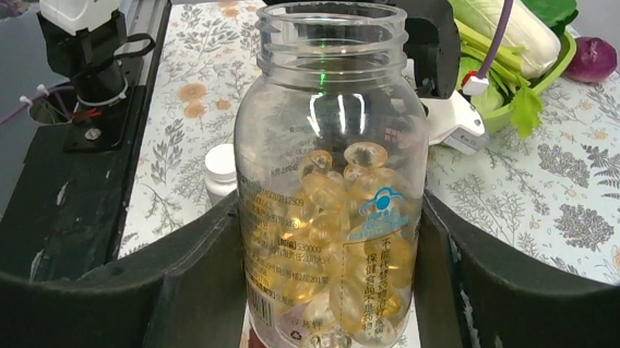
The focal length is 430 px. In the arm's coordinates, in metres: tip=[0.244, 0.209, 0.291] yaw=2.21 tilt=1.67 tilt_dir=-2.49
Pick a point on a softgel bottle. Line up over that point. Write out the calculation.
Softgel bottle: at (332, 138)
Going straight down, the gripper lands at: (332, 193)
Offset right in the image ≈ -0.002 m
Offset up in the image ≈ -0.027 m, ignoring height (the point only appears above the landing spot because of the viewpoint)
Image right, in the arm's axes = (cos(yaw), sin(yaw)) = (cos(2.21), sin(2.21)) = (-0.597, 0.803)
Image up, in the arm's axes = (-sin(yaw), cos(yaw)) = (-0.803, -0.597)
Move = offset right × image right + offset up × image up = -0.002 × (-0.597, 0.803) + (-0.027) × (-0.803, -0.597) = (0.023, 0.015) m
New position = tip + move = (0.244, 0.209) + (0.023, 0.015) = (0.267, 0.224) m
Distance to move = √(0.023² + 0.015²) = 0.027 m
Lined up already (within 0.02 m)? 0.027 ≥ 0.02, so no
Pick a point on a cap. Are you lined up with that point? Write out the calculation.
Cap: at (221, 168)
Going straight down, the gripper lands at: (332, 193)
Offset right in the image ≈ -0.103 m
Offset up in the image ≈ 0.172 m
Image right, in the arm's axes = (cos(yaw), sin(yaw)) = (cos(2.21), sin(2.21)) = (-0.597, 0.803)
Image up, in the arm's axes = (-sin(yaw), cos(yaw)) = (-0.803, -0.597)
Move = offset right × image right + offset up × image up = -0.103 × (-0.597, 0.803) + 0.172 × (-0.803, -0.597) = (-0.077, -0.185) m
New position = tip + move = (0.244, 0.209) + (-0.077, -0.185) = (0.167, 0.024) m
Distance to move = √((-0.077)² + (-0.185)²) = 0.200 m
Lined up (within 0.02 m)? 0.200 ≥ 0.02, so no
